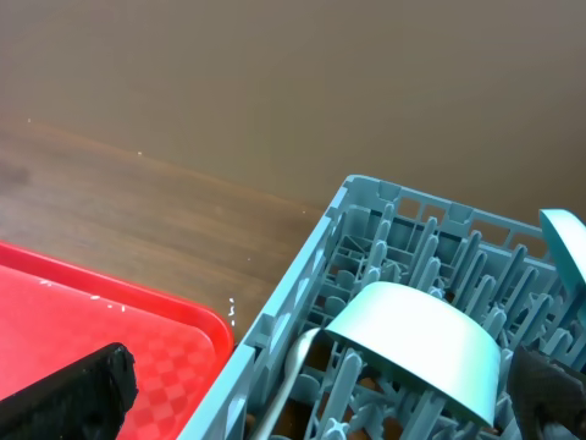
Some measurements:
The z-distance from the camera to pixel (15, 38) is 675 mm.
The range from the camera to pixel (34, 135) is 671 mm.
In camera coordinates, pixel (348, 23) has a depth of 521 mm.
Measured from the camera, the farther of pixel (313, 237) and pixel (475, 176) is pixel (475, 176).
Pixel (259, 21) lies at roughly 554 mm from the camera.
